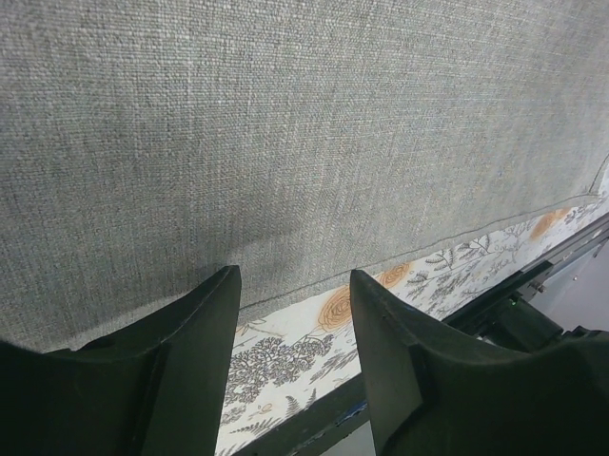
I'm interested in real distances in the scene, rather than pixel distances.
Tell me how far it is between point x=400, y=393 and point x=420, y=380. Tell me briefly.
From point x=400, y=393 to point x=420, y=380 it is 15 mm.
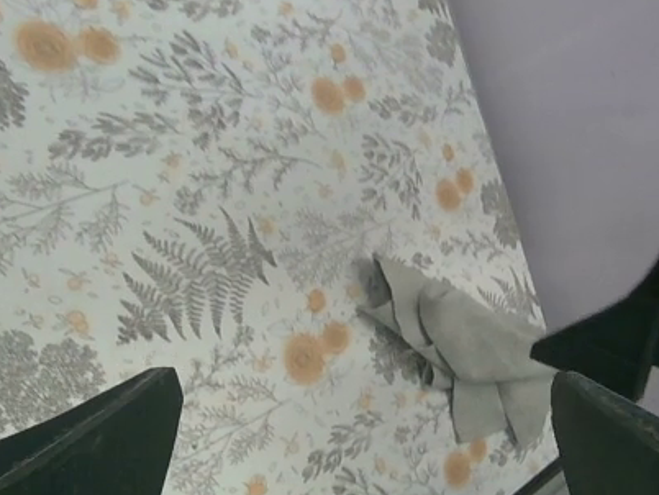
Tell me how far it is between point x=646, y=245 and point x=186, y=110. Tell me briefly.
From point x=646, y=245 to point x=186, y=110 it is 529 mm.
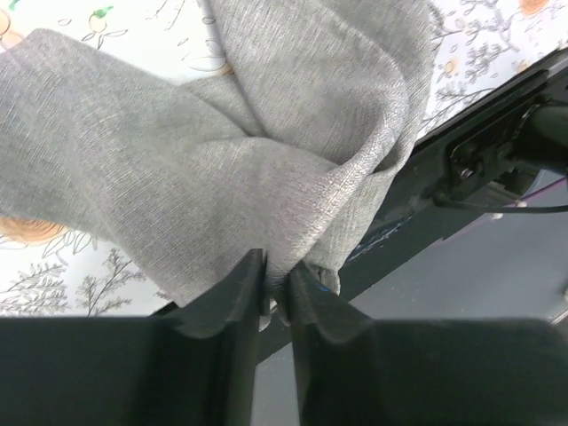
Tell me how far it is between point x=291, y=107 and point x=57, y=206. Tell me briefly.
From point x=291, y=107 to point x=57, y=206 it is 144 mm.
